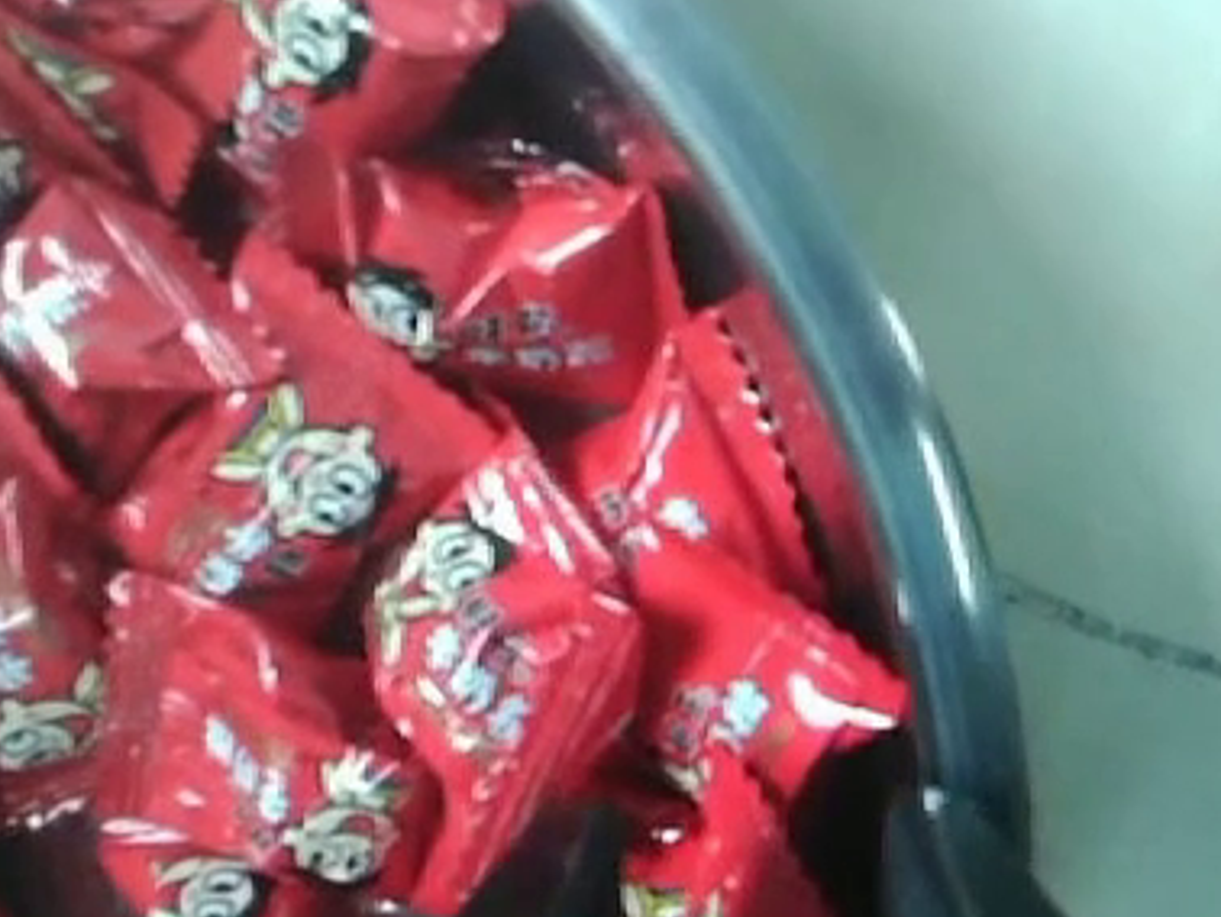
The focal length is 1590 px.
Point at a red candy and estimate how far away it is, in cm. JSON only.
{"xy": [111, 318], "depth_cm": 15.2}
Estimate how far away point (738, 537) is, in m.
0.14
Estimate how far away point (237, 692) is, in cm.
15.6
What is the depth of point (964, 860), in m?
0.10
